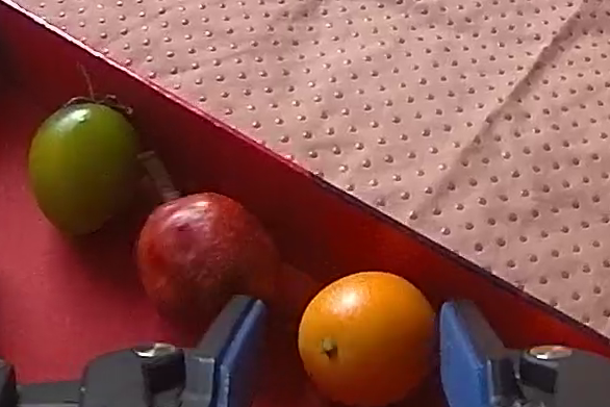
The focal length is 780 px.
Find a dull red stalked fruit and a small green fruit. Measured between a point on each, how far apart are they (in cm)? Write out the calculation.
Dull red stalked fruit: at (200, 250), depth ~ 17.0 cm
Small green fruit: at (84, 151), depth ~ 18.8 cm
Difference across the image ~ 4.0 cm
Depth difference = 18.8 - 17.0 = 1.8 cm
Straight-line distance = sqrt(difference across the image**2 + depth difference**2) = sqrt(4.0**2 + 1.8**2) = 4.4 cm
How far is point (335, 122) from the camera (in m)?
0.239
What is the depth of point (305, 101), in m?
0.244
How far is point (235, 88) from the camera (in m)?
0.245
